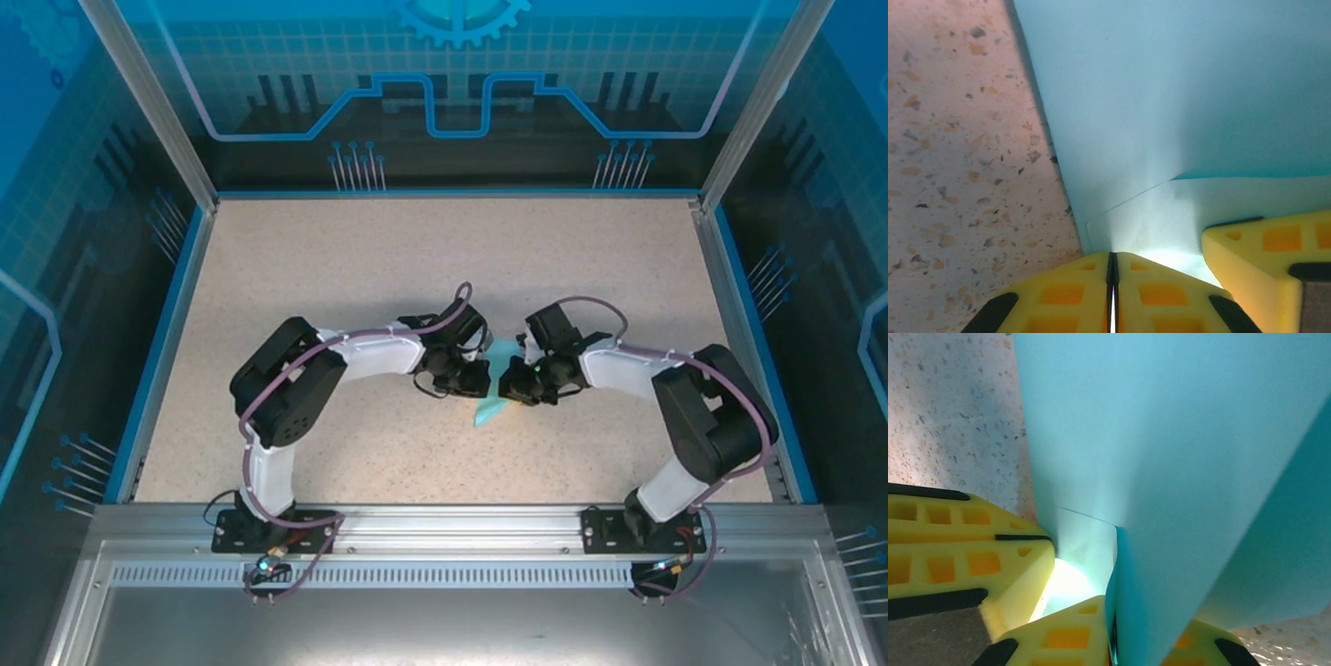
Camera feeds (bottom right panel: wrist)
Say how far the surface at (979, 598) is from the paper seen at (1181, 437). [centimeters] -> 6.7 centimetres.
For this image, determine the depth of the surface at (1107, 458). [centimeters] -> 8.3 centimetres.
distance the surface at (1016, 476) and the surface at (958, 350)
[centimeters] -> 5.3 centimetres.
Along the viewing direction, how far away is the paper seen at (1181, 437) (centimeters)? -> 6.9 centimetres.
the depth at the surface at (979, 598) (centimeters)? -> 7.5 centimetres.
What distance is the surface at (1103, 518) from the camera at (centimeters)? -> 9.2 centimetres.
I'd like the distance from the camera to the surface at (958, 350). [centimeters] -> 10.8 centimetres.
